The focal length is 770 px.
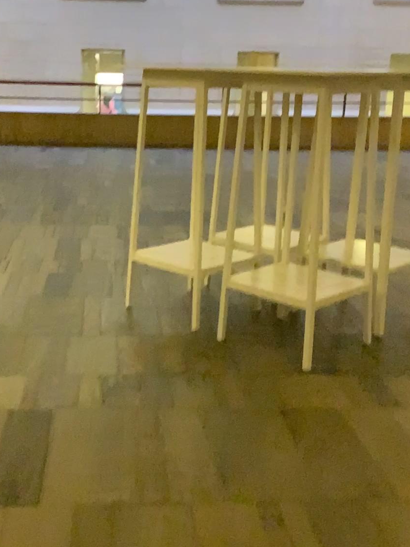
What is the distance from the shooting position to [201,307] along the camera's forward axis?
12.5 ft

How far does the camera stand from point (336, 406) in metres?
2.80

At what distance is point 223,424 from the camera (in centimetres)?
262

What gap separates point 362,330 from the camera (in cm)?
353

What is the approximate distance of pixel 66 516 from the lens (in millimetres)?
2051

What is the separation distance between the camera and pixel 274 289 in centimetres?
354

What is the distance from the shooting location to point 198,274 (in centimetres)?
374

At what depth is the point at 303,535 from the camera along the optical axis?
2036 mm

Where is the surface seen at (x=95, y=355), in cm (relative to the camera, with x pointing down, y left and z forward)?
(33, 45, 315)

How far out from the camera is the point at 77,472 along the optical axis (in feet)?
7.44

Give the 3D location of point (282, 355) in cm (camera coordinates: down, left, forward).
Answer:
(34, -32, 327)
